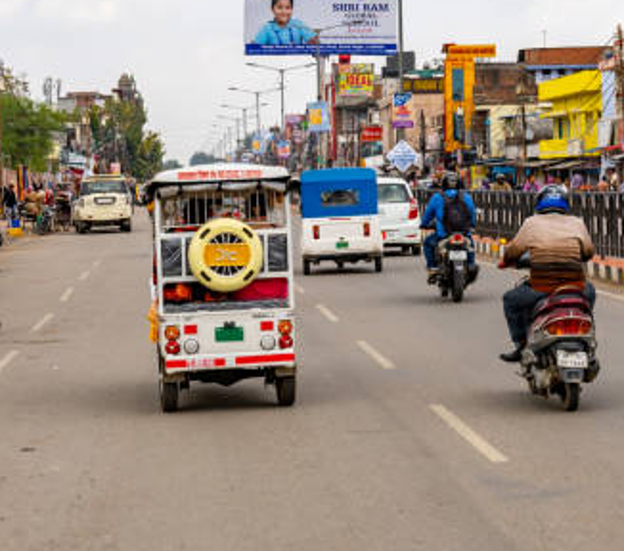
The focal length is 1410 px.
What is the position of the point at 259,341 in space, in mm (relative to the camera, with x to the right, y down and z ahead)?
(-437, 547, 11698)

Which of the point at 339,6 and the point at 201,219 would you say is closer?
the point at 201,219

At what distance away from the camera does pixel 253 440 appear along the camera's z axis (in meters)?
10.3

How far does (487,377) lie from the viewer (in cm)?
1332

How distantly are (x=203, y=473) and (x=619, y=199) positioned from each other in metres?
19.5

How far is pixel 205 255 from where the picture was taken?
11.4 m

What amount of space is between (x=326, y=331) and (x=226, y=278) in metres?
6.56

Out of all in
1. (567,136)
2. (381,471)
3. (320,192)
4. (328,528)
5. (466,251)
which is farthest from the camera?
(567,136)

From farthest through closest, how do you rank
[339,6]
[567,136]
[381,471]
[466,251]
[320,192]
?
[567,136] → [339,6] → [320,192] → [466,251] → [381,471]

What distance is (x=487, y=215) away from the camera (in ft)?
130

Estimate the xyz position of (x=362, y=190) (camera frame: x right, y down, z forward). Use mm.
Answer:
(1021, -1720, 28501)

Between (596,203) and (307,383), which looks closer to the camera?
(307,383)

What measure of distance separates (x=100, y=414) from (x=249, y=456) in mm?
2398

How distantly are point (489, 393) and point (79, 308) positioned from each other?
11.3 m

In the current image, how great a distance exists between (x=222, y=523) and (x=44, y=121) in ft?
239

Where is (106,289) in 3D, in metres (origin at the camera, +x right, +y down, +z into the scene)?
(-3.84, 0.27, 26.16)

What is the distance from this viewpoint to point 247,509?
7.90 meters

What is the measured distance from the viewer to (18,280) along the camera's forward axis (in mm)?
29526

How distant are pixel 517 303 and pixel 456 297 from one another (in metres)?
9.60

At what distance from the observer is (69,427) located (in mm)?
10924

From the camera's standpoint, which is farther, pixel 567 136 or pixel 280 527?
pixel 567 136

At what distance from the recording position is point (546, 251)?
11414 mm

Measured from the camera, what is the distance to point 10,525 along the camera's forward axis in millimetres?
7612
